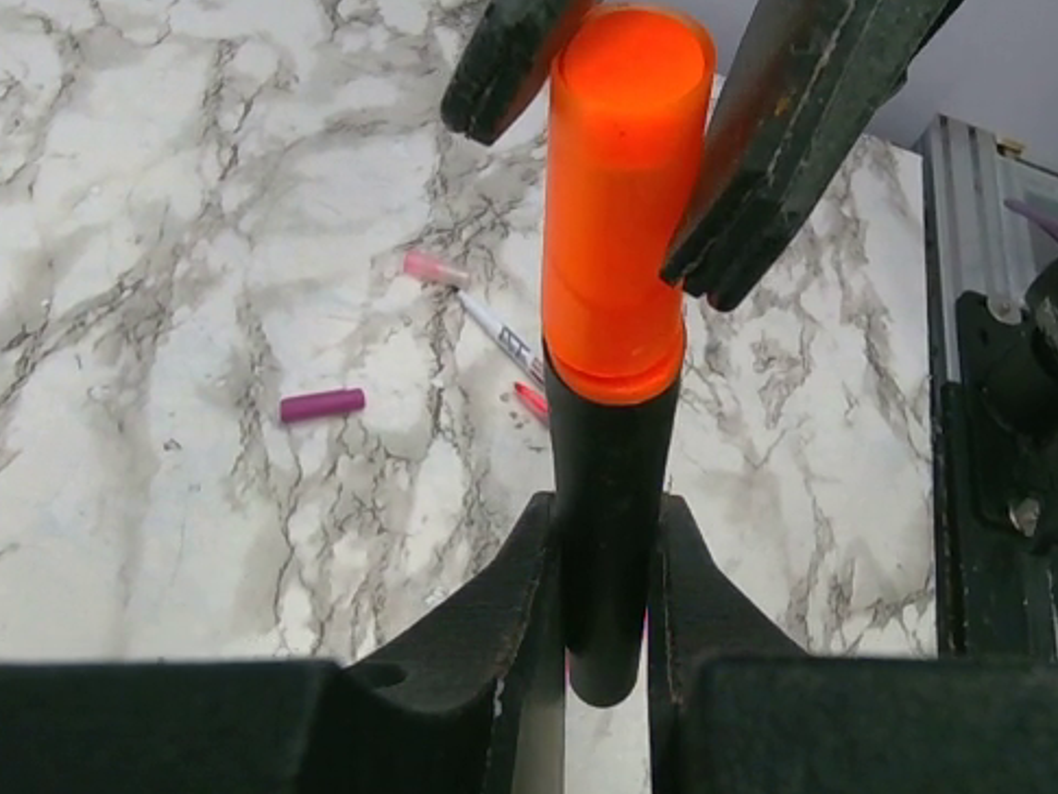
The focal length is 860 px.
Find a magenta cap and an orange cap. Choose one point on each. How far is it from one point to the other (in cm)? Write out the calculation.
Magenta cap: at (326, 404), depth: about 43.5 cm
Orange cap: at (631, 79), depth: about 7.8 cm
Offset across the image: about 16.8 cm
Depth offset = 43.5 - 7.8 = 35.7 cm
Total distance = sqrt(offset across the image^2 + depth offset^2) = sqrt(16.8^2 + 35.7^2) = 39.5 cm
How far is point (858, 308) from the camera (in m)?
0.61
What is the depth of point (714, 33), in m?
0.72
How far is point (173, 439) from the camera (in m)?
0.41
